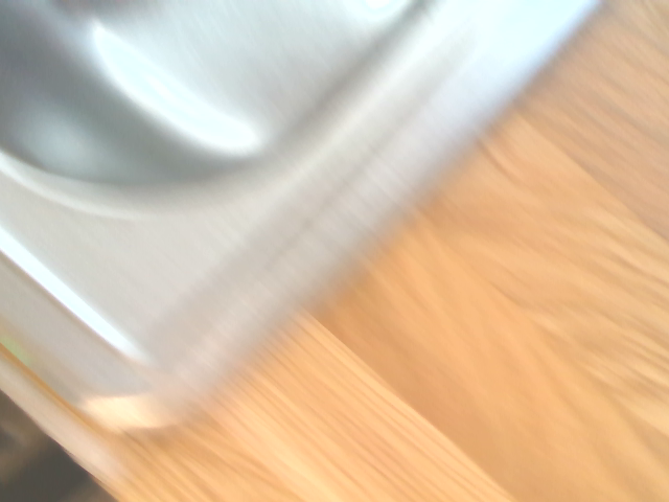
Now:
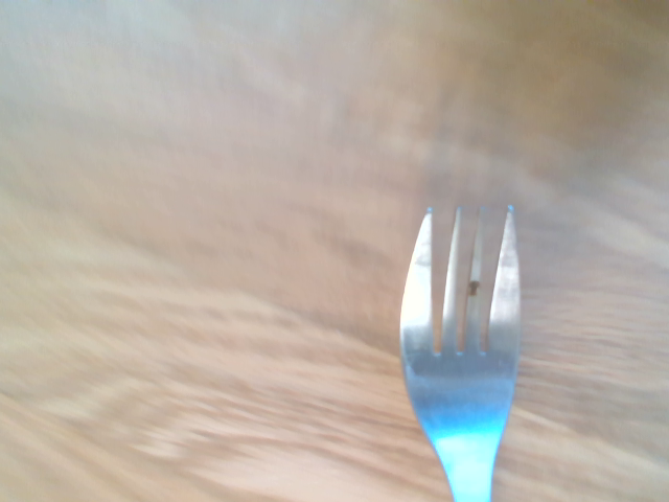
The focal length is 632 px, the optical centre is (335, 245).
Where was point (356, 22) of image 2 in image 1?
out of view
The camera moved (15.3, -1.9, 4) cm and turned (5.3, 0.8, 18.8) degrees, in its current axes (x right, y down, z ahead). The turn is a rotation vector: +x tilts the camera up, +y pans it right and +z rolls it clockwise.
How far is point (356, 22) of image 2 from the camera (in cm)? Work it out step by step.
In image 1: out of view, so can't triangulate
Depth by eye ≈ 16.9 cm
